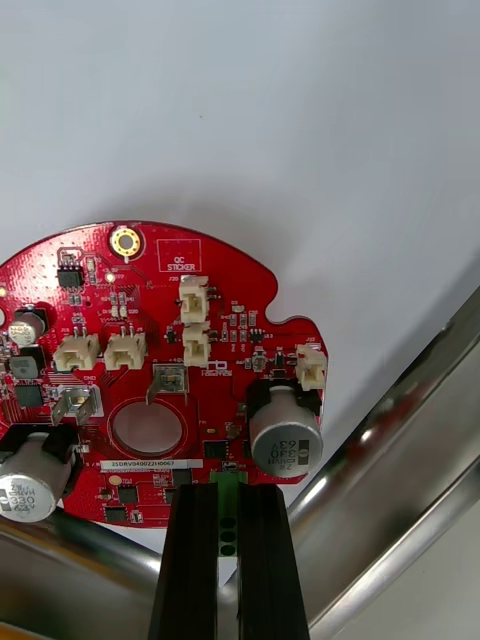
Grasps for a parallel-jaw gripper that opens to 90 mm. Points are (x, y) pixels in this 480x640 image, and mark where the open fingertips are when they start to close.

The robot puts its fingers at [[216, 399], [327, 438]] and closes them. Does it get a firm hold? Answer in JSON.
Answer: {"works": true}

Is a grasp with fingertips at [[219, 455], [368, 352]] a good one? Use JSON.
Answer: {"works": true}

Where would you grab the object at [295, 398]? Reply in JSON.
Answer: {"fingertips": [[249, 355], [330, 449]]}

